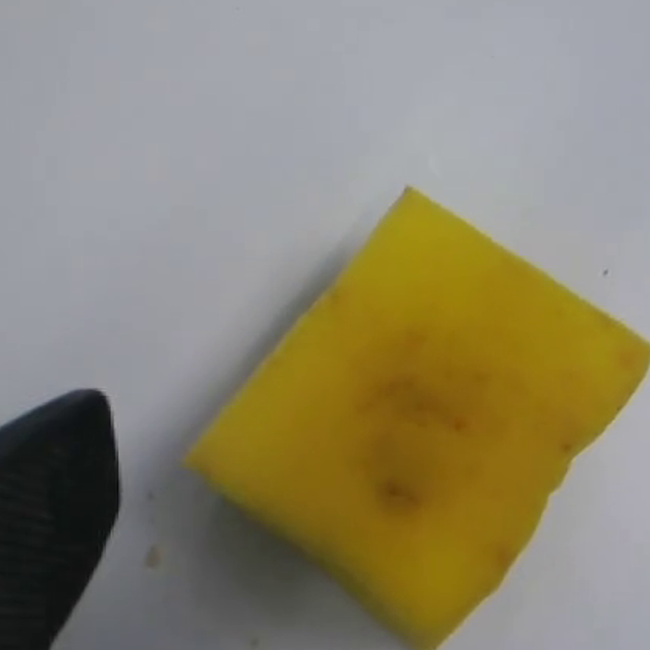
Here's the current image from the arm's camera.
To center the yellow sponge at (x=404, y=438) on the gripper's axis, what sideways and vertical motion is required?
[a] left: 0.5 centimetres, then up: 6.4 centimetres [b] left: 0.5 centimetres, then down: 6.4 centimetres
b
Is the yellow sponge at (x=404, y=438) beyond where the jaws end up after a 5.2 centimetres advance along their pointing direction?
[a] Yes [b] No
a
